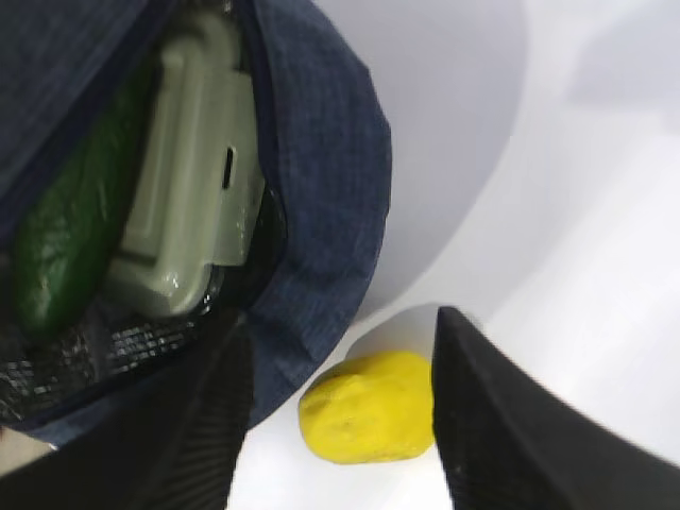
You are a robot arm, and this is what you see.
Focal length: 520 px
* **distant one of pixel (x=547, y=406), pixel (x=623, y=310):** pixel (x=623, y=310)
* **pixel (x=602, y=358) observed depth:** 21.1 centimetres
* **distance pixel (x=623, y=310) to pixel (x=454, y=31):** 16.6 centimetres
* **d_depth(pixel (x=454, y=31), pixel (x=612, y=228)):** 6.6 centimetres
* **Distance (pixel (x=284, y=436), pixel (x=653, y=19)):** 28.1 centimetres
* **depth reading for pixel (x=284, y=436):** 31.0 centimetres
